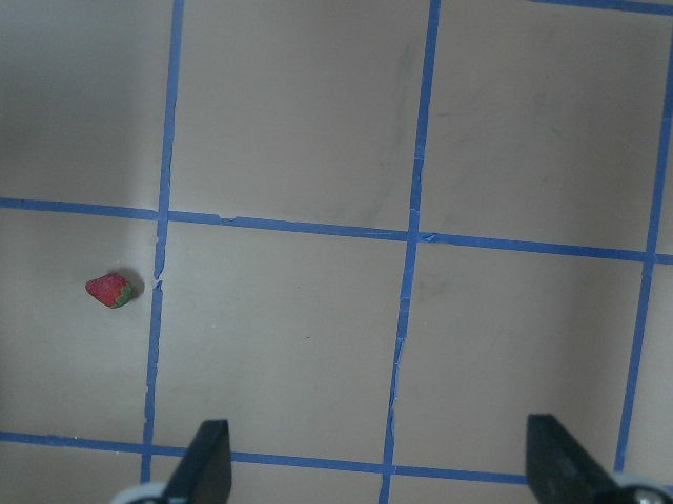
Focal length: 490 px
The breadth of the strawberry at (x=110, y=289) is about 32 millimeters.
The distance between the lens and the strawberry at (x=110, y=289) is 450 millimeters.
